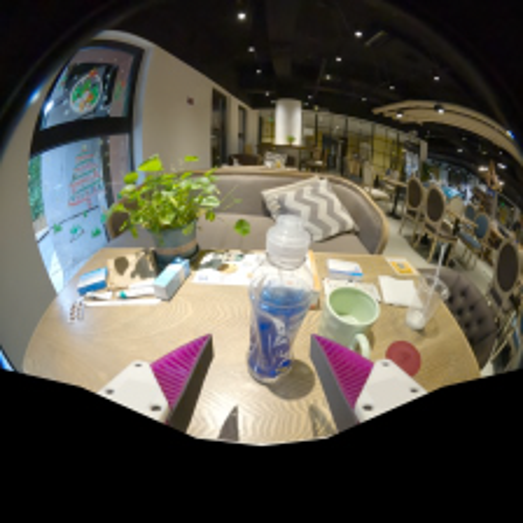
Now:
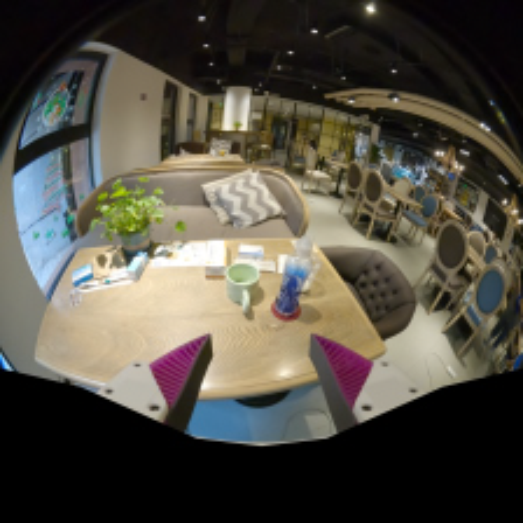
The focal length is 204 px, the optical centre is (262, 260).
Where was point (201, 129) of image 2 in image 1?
[253, 143]
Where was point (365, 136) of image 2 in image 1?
[414, 154]
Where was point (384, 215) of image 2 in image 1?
[445, 237]
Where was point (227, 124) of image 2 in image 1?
[280, 138]
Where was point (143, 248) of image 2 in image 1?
[184, 254]
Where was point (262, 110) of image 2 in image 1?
[313, 126]
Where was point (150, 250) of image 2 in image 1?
[194, 258]
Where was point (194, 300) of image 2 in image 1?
hidden
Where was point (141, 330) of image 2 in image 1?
hidden
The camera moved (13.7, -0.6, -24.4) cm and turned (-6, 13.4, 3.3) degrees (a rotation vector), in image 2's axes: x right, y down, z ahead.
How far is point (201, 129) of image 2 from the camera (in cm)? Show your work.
Same point in image 1: (253, 143)
Lens distortion: too large to triangulate
Depth by eye ≈ 517.0 cm
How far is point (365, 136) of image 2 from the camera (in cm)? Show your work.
Same point in image 1: (414, 154)
Lens distortion: too large to triangulate
Depth by eye ≈ 531.3 cm
